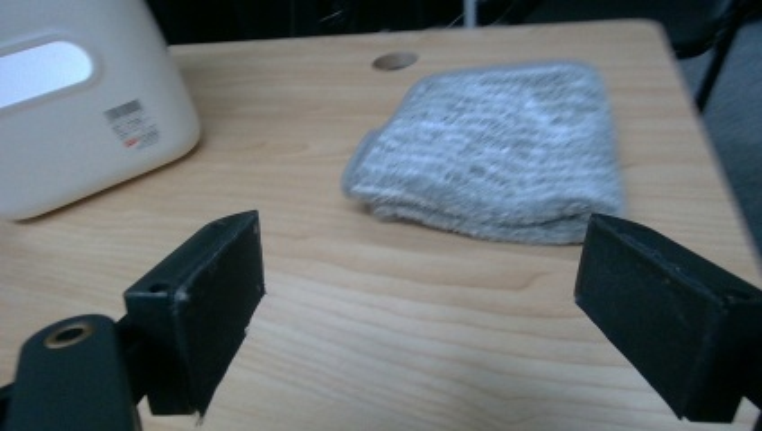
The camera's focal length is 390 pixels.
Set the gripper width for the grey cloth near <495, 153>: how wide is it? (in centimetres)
My estimate is 15.0 cm.
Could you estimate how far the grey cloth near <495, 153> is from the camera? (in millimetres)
It's about 235 mm away.
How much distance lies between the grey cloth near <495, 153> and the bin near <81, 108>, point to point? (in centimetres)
I get 28.2 cm.
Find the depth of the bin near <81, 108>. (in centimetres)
Close to 27.0 cm.
